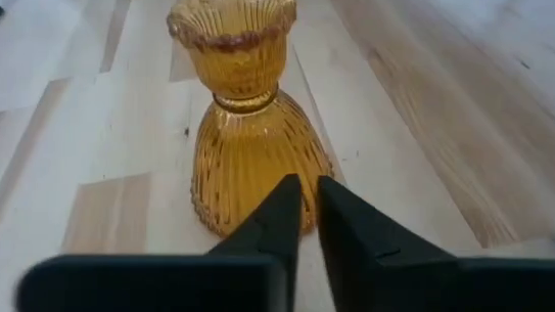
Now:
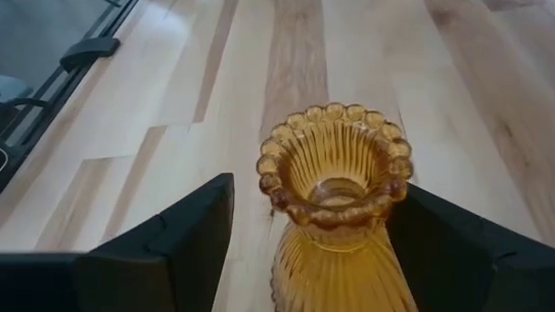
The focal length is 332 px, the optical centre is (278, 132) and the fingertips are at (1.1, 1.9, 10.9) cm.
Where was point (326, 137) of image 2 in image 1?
[230, 10]
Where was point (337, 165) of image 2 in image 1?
[238, 27]
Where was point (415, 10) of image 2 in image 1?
out of view
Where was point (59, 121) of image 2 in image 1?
out of view
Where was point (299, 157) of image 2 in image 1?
[206, 23]
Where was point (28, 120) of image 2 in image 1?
out of view
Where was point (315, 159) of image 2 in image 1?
[219, 24]
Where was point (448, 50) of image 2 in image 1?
[331, 3]
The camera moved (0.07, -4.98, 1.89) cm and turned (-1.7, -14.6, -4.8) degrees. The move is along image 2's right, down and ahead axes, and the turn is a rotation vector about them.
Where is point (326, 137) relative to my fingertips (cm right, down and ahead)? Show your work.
In image 1: (230, 10)
Lens distortion: small
Corrected for the turn = (230, 10) rotated by (1.7, 14.6, 4.8) degrees = (326, -1)
Shift in y = -1 − 137 = -138 px
Pixels from centre = -1 − 132 = -133 px
Depth = (focal length × move down − pixels from centre × move ahead) ÷ shift = (332 × (-4.98) − (-133) × 1.89) ÷ (-138) = (-1653.36 − (-251.37)) ÷ (-138) = -1401.99 ÷ (-138) = 10.2 cm
Right of the camera = (x − centre x) × depth ÷ focal length = (326 − 278) × 10.2 ÷ 332 = 1.5 cm
Down from the camera = (y − centre y) × depth ÷ focal length = (137 − 132) × 10.2 ÷ 332 = 0.2 cm
Offset = (right, down, depth) − fingertips = (1.5, 0.2, 10.2) − (1.1, 1.9, 10.9) = (0.4, -1.7, -0.7) cm
Between the fingers? no
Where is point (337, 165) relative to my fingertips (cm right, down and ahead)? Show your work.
In image 1: (238, 27)
Lens distortion: small
Corrected for the turn = (238, 27) rotated by (1.7, 14.6, 4.8) degrees = (333, 16)
Shift in y = 16 − 165 = -149 px
Pixels from centre = 16 − 132 = -116 px
Depth = (focal length × move down − pixels from centre × move ahead) ÷ shift = (332 × (-4.98) − (-116) × 1.89) ÷ (-149) = (-1653.36 − (-219.24)) ÷ (-149) = -1434.12 ÷ (-149) = 9.6 cm
Right of the camera = (x − centre x) × depth ÷ focal length = (337 − 278) × 9.6 ÷ 332 = 1.7 cm
Down from the camera = (y − centre y) × depth ÷ focal length = (165 − 132) × 9.6 ÷ 332 = 1.0 cm
Offset = (right, down, depth) − fingertips = (1.7, 1.0, 9.6) − (1.1, 1.9, 10.9) = (0.6, -0.9, -1.3) cm
Between the fingers? maybe
